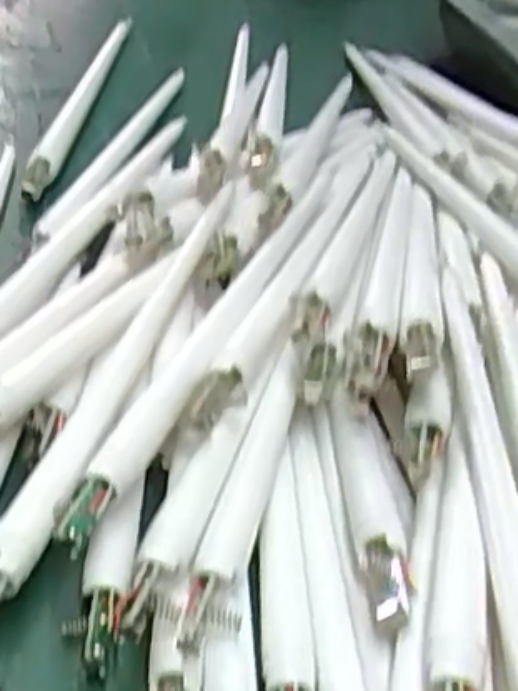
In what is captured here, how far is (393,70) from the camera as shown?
530 millimetres

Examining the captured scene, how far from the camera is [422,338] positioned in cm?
27.7

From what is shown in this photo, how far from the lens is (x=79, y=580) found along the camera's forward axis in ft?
0.71

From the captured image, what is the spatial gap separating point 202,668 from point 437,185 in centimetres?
23.5

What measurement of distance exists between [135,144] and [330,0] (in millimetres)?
303

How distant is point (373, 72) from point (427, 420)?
30.8 centimetres

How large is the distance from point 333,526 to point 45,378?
0.09 metres

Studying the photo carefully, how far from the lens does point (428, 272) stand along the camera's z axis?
301mm

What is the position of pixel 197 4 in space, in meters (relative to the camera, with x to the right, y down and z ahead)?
(-0.039, -0.201, 0.615)

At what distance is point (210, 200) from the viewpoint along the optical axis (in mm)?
337

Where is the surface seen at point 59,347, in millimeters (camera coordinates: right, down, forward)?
(-55, 0, 270)

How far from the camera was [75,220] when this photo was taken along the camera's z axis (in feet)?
1.11

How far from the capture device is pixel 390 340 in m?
0.28

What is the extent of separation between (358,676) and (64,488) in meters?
0.08

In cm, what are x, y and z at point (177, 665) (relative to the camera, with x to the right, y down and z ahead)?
(-1.7, 6.7, 20.2)

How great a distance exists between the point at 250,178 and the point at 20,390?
0.15m

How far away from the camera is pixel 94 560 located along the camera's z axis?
220 millimetres

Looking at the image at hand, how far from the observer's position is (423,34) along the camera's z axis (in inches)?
26.62
